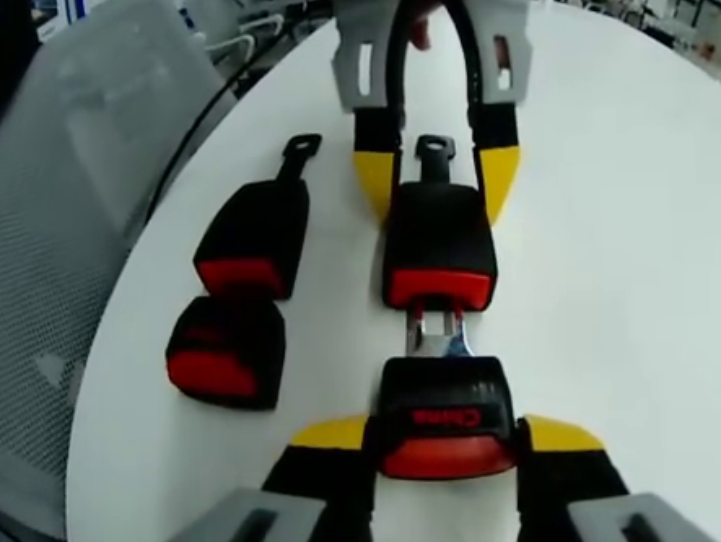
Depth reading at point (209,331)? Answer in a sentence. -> The estimated depth of point (209,331) from the camera is 134mm.
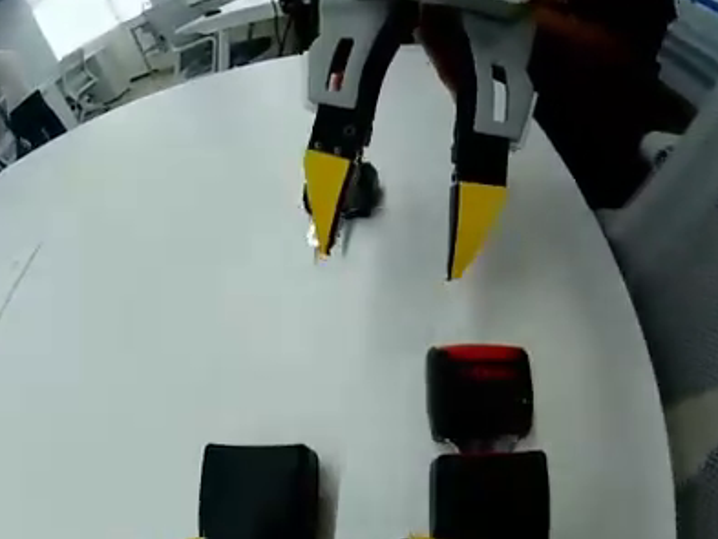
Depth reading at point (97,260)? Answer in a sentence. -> The estimated depth of point (97,260) from the camera is 295mm.
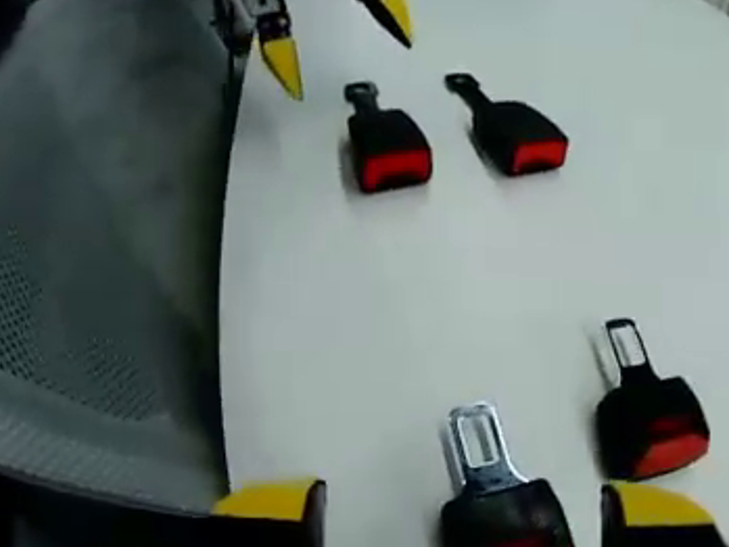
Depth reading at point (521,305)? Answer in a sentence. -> The estimated depth of point (521,305) from the camera is 233mm.
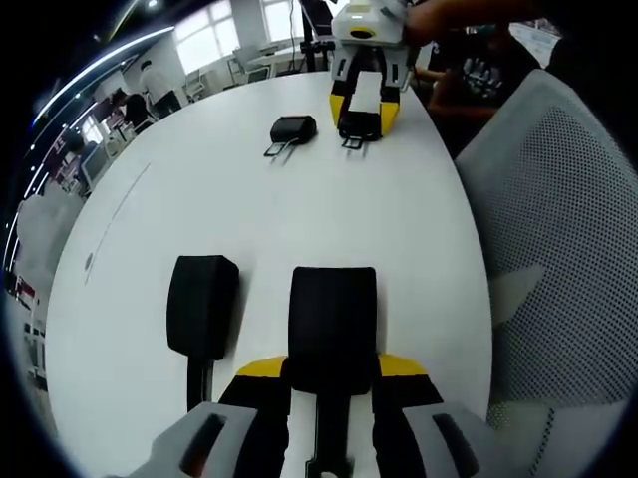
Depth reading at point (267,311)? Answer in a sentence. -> The estimated depth of point (267,311) from the camera is 143mm.
